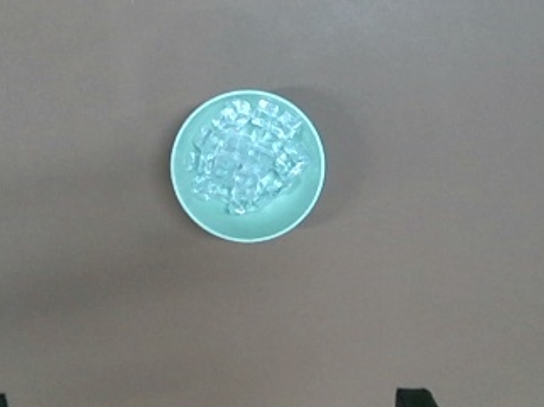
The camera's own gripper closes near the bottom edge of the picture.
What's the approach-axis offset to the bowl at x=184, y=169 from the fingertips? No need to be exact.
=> It's 43 cm.
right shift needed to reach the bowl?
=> No.
